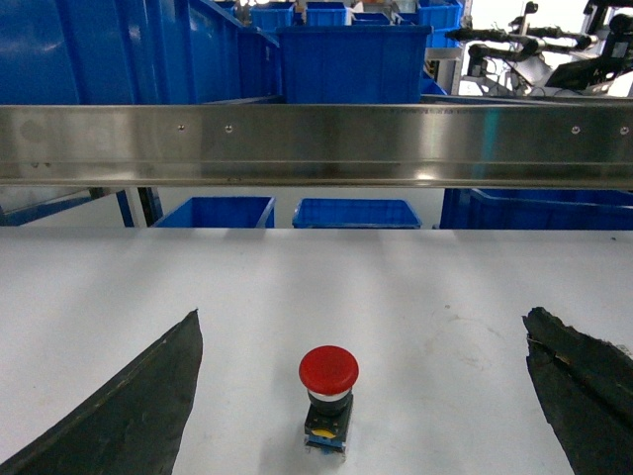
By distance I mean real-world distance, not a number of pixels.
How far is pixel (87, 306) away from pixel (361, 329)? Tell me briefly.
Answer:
approx 11.6 inches
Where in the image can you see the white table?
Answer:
(445, 287)
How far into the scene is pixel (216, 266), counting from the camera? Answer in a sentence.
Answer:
The camera is 19.5 inches from pixel (216, 266).
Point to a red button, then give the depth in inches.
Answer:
(328, 369), 10.2 inches
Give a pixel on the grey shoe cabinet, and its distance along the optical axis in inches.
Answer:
No grey shoe cabinet in view, so I can't say.
